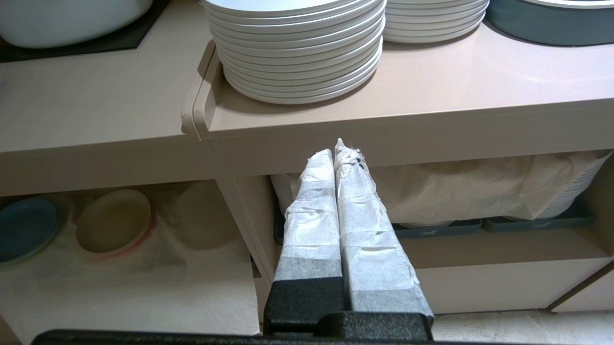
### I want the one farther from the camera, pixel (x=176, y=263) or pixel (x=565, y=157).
Pixel (x=176, y=263).

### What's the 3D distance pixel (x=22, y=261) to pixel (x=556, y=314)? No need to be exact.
160 cm.

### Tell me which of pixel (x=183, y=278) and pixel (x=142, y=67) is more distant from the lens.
Pixel (x=183, y=278).

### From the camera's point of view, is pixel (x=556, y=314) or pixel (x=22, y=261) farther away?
Pixel (x=556, y=314).

